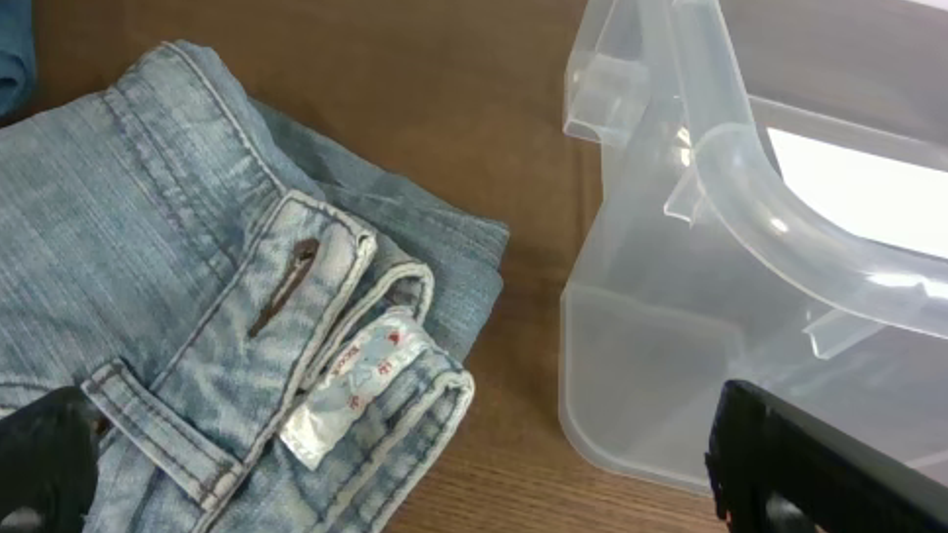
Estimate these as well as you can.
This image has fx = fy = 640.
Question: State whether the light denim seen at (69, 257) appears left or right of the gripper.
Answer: left

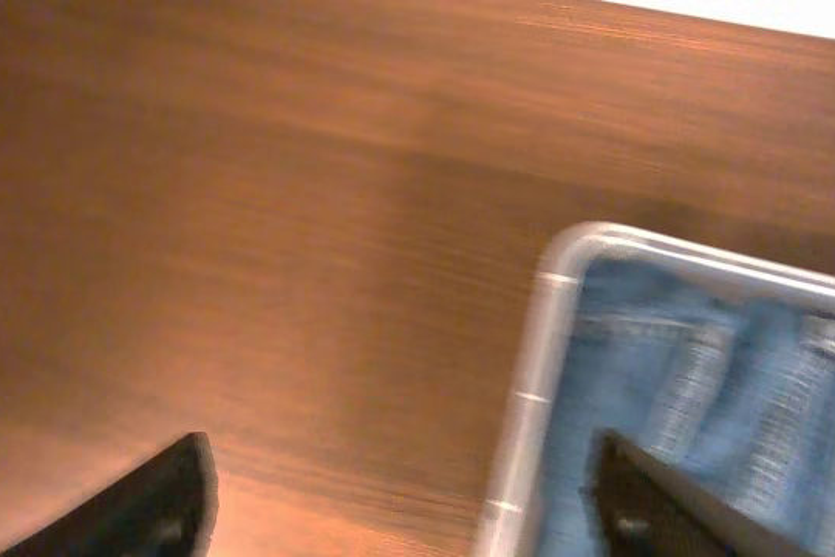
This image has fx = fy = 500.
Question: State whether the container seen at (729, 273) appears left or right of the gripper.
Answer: right

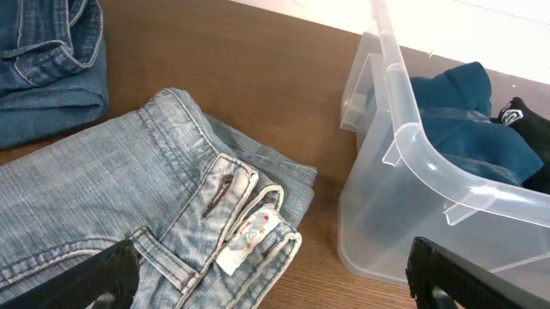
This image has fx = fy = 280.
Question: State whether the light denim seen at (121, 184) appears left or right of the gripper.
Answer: left

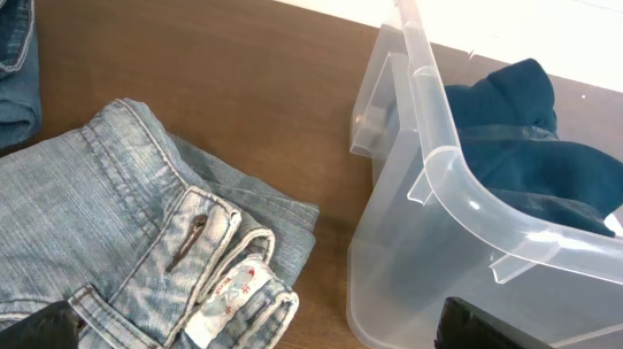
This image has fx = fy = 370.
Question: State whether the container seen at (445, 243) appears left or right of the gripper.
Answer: right

